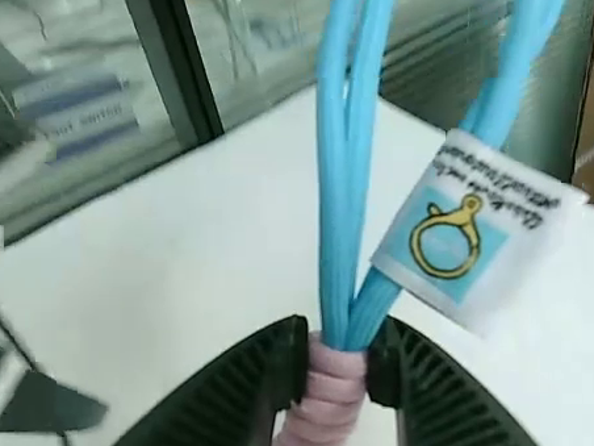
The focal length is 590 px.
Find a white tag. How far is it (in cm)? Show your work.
Location: (475, 225)
Opposite edges: (429, 303), (520, 163)
Apparent size = √((520 − 429)² + (303 − 163)²) = 167 px
True size ≈ 3.3 cm
Distance = focal length × true size ÷ apparent size = 590 × 3.3 ÷ 167 = 11.7 cm
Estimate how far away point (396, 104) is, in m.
0.892
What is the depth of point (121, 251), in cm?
56.9
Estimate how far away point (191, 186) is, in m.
0.627
